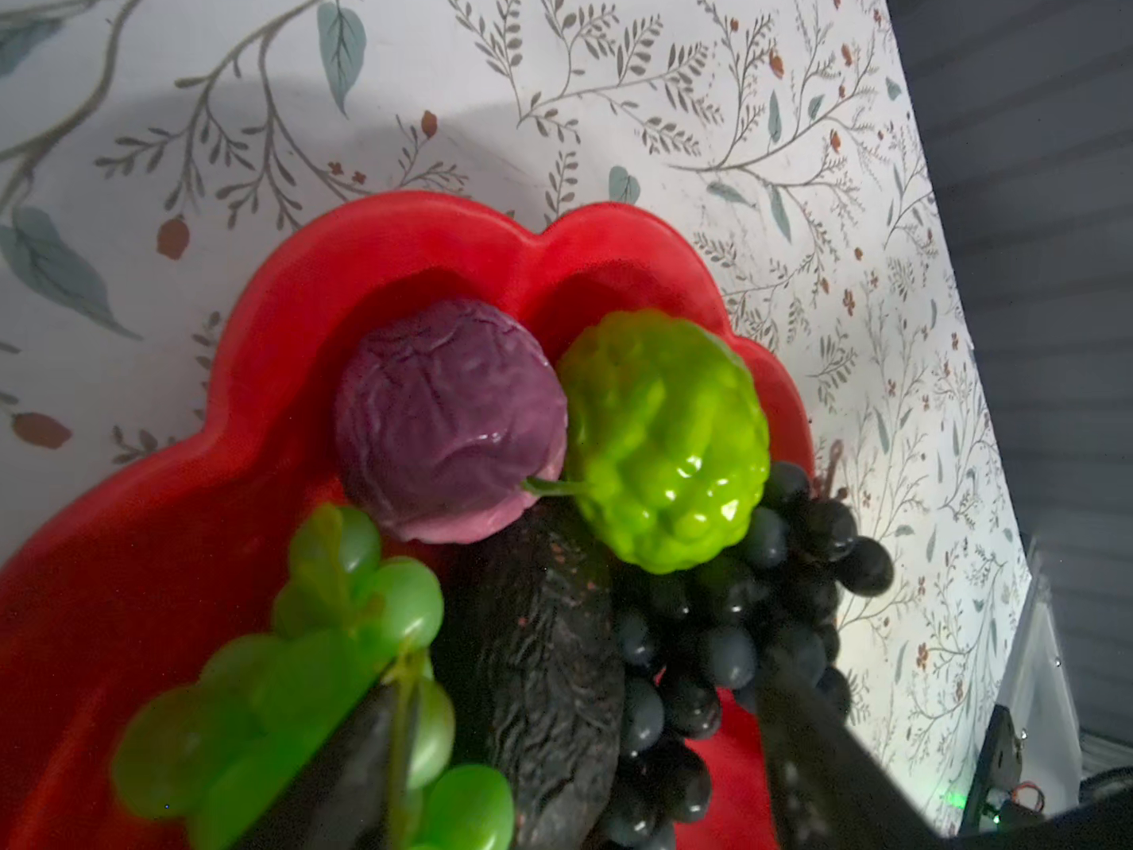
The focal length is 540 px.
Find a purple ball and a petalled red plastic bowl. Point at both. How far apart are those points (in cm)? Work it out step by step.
Purple ball: at (448, 401), depth ≈ 11.9 cm
Petalled red plastic bowl: at (151, 572), depth ≈ 10.3 cm
Offset in the image plane ≈ 6.1 cm
Depth offset = 11.9 − 10.3 = 1.6 cm
Total distance = √(offset in the image plane² + depth offset²) = √(6.1² + 1.6²) = 6.3 cm
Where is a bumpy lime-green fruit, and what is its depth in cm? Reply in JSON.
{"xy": [665, 413], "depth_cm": 14.4}
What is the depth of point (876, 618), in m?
0.35
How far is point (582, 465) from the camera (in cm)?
14.7
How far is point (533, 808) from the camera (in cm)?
12.8
